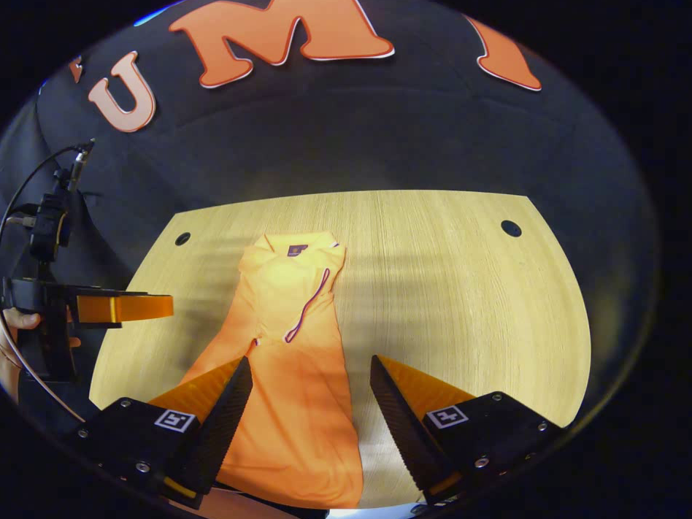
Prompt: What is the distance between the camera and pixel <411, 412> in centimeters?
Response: About 8.0 centimetres

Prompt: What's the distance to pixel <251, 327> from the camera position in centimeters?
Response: About 32.2 centimetres

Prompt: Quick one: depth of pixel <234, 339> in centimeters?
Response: About 31.0 centimetres

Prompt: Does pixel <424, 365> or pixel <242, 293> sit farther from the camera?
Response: Pixel <242, 293>

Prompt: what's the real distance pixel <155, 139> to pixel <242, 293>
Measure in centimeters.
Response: About 51.4 centimetres

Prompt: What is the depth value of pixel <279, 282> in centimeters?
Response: About 38.4 centimetres

